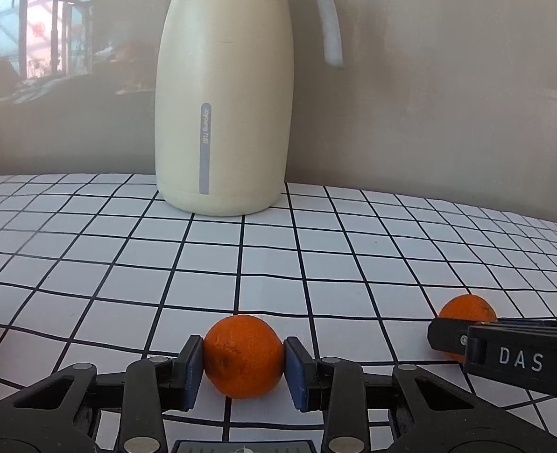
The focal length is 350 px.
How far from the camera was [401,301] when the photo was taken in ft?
0.77

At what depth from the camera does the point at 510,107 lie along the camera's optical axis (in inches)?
16.02

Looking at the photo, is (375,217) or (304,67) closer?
(375,217)

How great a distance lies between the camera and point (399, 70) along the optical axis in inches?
15.38

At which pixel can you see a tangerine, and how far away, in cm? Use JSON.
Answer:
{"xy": [243, 356], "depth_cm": 13.0}

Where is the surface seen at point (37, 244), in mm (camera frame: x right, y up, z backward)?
(-202, -11, -243)

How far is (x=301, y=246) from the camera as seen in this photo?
0.29 meters

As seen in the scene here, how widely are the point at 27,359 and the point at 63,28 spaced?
41.6cm

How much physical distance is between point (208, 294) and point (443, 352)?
0.16 m

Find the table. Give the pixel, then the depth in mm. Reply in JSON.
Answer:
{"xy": [338, 247], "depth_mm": 292}

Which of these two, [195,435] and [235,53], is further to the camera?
[235,53]

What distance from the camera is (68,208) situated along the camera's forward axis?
0.30m

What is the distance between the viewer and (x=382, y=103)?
409 millimetres

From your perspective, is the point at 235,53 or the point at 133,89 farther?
the point at 133,89

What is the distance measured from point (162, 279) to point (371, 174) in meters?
0.32

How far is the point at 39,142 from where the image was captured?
0.40m

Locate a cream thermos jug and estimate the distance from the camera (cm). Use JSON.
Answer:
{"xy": [223, 92], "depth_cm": 26.7}

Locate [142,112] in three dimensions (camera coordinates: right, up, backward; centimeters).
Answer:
(-16.7, 14.7, -40.0)

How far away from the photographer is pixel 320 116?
0.41 metres

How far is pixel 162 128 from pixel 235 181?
0.271 feet
